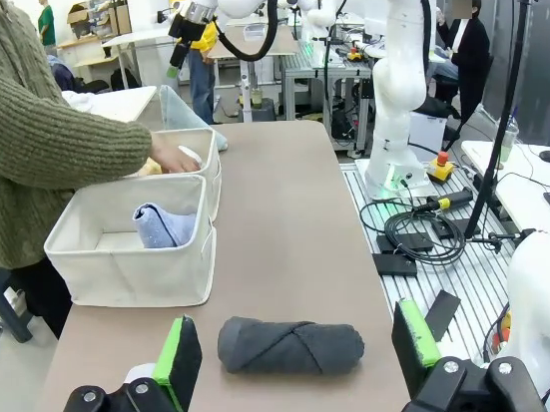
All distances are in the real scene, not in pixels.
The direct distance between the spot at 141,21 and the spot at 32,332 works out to 3431 millimeters.
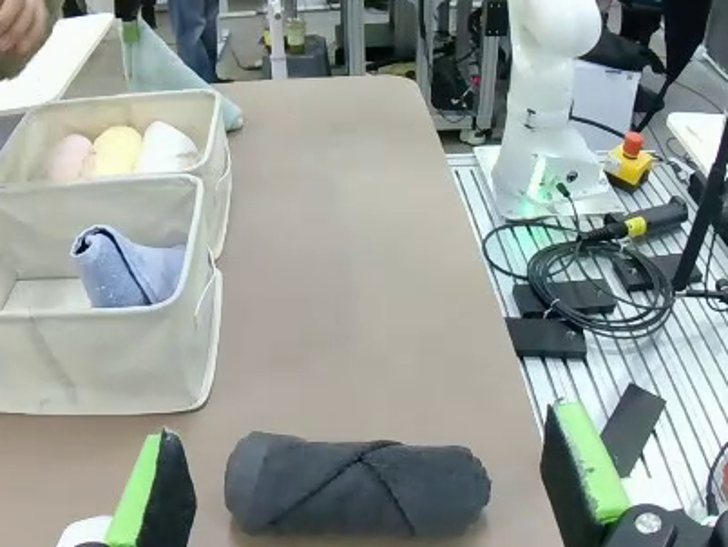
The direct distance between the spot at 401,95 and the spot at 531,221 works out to 323 millimeters.
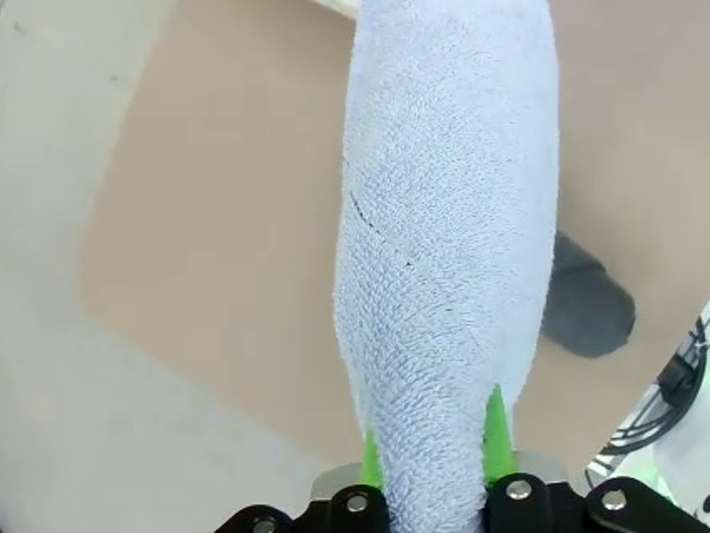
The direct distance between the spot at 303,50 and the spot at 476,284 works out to 451 millimeters.
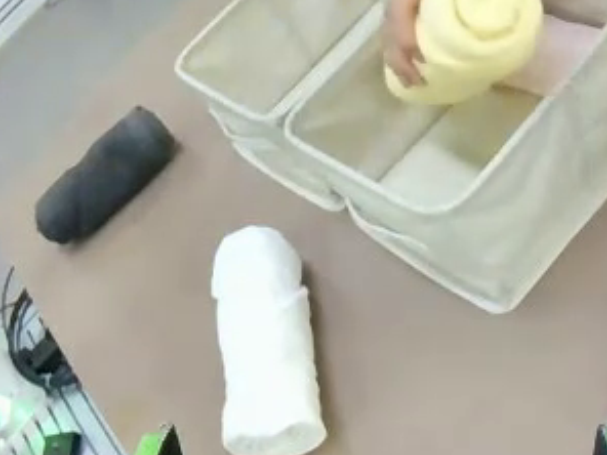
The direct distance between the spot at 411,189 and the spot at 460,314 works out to 154 millimeters.
